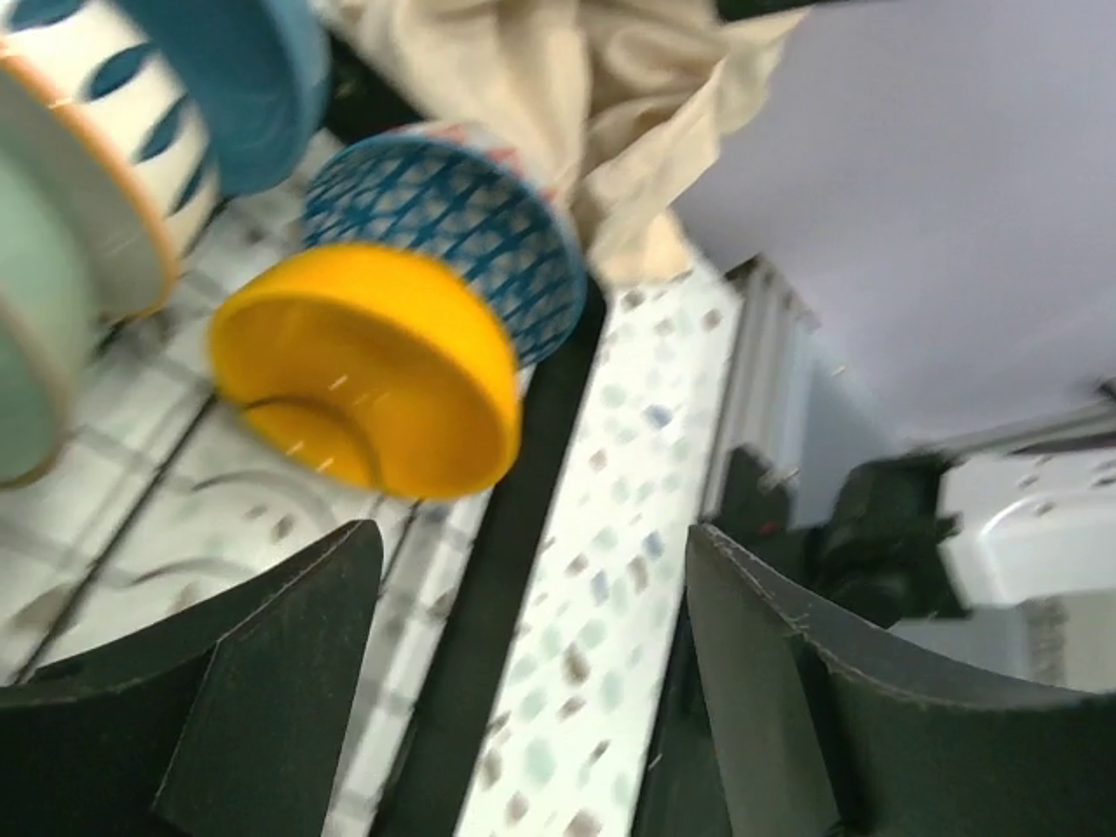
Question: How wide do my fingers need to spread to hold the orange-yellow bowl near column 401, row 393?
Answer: 10 cm.

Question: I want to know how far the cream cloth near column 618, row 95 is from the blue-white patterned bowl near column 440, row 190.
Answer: 20 cm.

